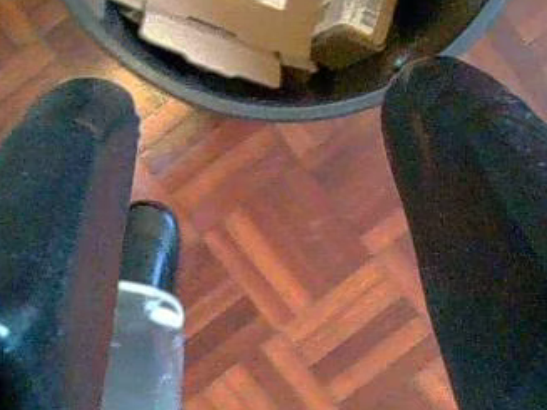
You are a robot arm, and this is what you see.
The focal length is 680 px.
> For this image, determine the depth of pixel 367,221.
0.677 m.
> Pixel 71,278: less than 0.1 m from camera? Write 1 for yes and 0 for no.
1
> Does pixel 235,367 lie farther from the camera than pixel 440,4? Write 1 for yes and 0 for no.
1
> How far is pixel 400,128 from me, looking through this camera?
0.095 m.
